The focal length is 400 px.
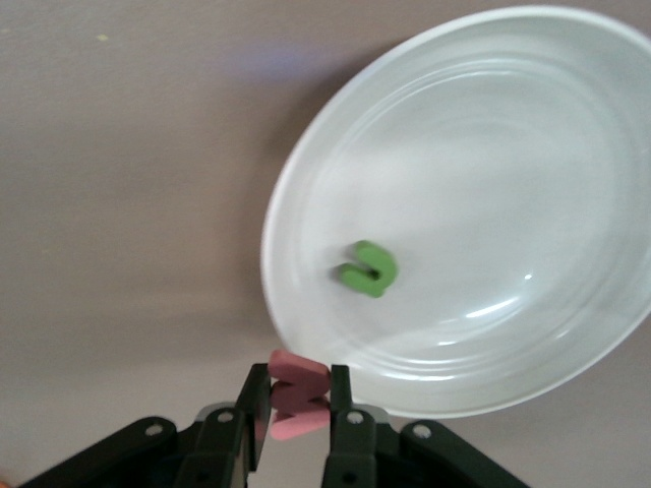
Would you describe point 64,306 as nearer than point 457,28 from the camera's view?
No

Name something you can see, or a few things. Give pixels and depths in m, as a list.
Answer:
- beige plate (530,131): 0.173 m

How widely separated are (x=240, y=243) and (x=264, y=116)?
6.1 centimetres

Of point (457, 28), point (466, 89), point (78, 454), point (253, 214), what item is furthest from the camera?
point (253, 214)

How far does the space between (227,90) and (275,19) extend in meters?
0.033

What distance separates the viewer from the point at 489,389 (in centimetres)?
22.5

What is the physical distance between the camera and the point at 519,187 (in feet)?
0.608

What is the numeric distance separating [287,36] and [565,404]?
0.918 feet

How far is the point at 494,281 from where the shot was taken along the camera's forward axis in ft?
0.684

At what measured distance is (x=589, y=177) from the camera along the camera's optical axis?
0.184 metres

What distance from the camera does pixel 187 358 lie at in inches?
8.62

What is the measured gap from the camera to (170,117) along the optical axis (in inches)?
6.40

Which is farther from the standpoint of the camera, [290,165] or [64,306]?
[64,306]

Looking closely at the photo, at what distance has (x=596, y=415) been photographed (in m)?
0.270

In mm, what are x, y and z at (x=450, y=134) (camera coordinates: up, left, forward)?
(48, -53, 171)

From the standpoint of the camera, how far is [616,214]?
19.0cm

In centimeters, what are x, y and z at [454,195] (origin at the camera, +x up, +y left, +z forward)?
(2.3, -5.9, 18.4)
